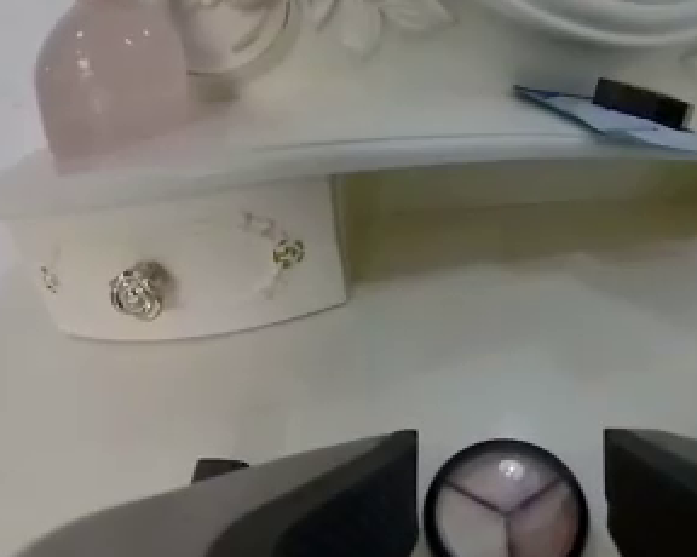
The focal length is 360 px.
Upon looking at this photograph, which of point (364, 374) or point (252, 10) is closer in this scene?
point (364, 374)

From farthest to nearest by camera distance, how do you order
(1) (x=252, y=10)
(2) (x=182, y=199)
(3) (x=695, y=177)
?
(3) (x=695, y=177) > (1) (x=252, y=10) > (2) (x=182, y=199)

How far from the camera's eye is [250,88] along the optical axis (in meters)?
0.242

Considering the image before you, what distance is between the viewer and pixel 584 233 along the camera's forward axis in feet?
0.760

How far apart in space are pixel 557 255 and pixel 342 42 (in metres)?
0.205

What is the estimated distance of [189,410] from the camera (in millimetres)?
170

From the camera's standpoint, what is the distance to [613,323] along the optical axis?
0.531ft

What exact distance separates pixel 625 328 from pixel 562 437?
8.1 centimetres

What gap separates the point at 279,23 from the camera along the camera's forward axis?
0.216 meters

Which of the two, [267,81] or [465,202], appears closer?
[267,81]

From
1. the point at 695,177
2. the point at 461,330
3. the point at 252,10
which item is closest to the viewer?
the point at 461,330

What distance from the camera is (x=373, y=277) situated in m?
0.223

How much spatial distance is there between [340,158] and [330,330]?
8.8 centimetres

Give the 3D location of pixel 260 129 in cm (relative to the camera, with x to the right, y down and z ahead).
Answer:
(-4.4, -6.8, 17.4)

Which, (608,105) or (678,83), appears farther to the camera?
(678,83)

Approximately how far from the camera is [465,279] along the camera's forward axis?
0.209 m

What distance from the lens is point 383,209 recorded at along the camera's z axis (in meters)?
0.279

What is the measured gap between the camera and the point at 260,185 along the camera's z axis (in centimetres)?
15.8

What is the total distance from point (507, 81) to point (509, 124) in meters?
0.110

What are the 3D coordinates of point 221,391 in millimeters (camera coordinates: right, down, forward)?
(-60, 50, 176)

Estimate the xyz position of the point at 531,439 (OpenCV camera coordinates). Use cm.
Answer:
(6.8, 6.8, 12.9)

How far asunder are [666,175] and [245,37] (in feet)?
1.236

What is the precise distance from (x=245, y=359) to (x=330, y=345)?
4.2 cm
